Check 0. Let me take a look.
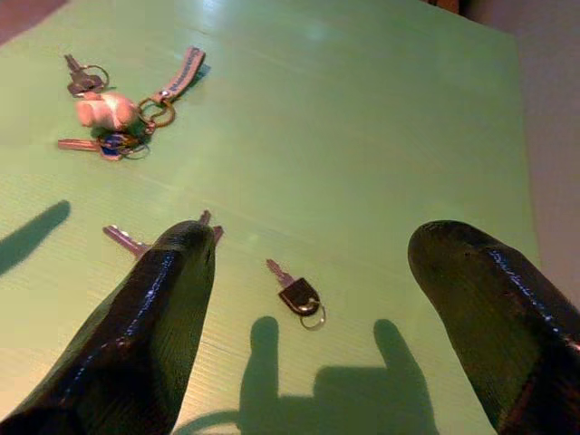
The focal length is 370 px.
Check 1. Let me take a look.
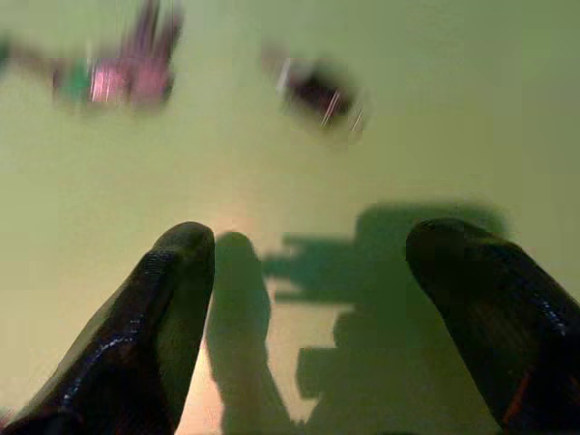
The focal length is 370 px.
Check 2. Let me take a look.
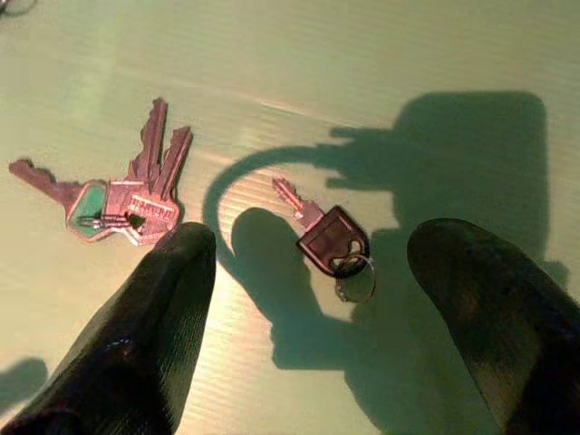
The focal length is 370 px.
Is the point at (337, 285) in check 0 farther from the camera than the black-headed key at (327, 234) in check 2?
yes
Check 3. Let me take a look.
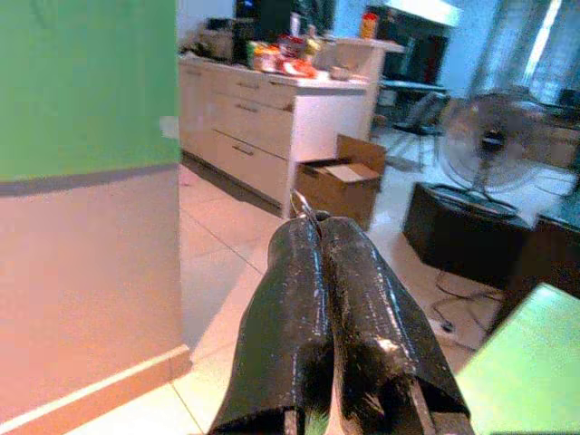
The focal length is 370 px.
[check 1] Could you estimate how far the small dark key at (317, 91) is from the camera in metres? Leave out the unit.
0.134
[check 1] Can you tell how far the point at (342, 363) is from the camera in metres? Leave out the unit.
0.113
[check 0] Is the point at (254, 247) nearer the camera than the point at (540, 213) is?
yes
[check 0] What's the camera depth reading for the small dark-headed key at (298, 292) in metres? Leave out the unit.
0.223
